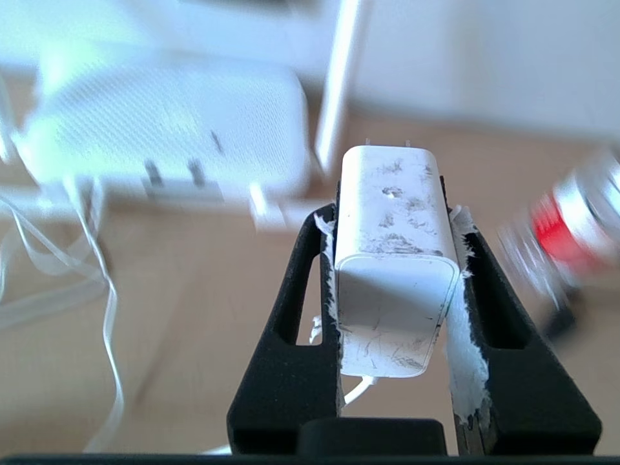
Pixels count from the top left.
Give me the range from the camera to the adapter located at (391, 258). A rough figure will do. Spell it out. Ninety-seven millimetres.
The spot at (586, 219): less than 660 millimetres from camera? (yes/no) Yes.
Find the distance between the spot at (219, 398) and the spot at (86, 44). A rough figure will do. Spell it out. Two hundred ninety-six millimetres.
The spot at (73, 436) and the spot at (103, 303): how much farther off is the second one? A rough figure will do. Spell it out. Forty-six millimetres.
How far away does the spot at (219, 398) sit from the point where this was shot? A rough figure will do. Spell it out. Three hundred seventeen millimetres.
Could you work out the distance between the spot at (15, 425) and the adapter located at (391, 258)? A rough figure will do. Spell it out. Three hundred twenty-two millimetres.
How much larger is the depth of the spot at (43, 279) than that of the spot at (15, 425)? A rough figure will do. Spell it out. Forty-nine millimetres.
